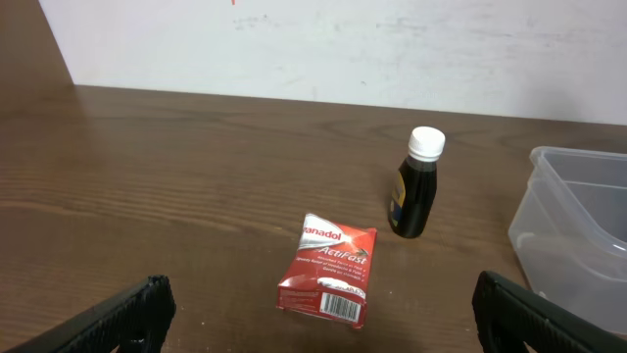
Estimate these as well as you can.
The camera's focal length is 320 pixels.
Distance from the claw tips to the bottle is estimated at 0.214 m.
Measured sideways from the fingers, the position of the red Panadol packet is 0.007 m right.
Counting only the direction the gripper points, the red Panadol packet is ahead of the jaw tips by 0.110 m.
